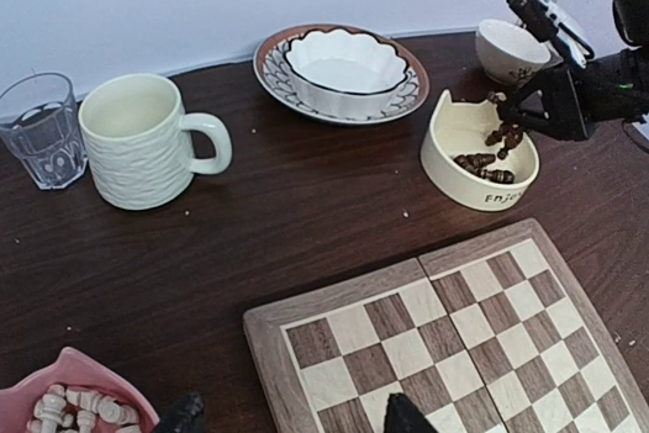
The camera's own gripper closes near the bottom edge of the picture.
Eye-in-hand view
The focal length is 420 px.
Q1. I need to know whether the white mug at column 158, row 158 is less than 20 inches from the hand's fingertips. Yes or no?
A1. yes

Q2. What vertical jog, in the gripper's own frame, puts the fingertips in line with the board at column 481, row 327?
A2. 4.7 inches down

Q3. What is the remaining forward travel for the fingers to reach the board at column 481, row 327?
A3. 6.1 inches

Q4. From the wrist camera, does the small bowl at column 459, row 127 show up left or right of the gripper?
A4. right

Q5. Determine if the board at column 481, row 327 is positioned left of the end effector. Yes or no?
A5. no

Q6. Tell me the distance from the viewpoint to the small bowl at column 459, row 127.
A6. 17.2 inches

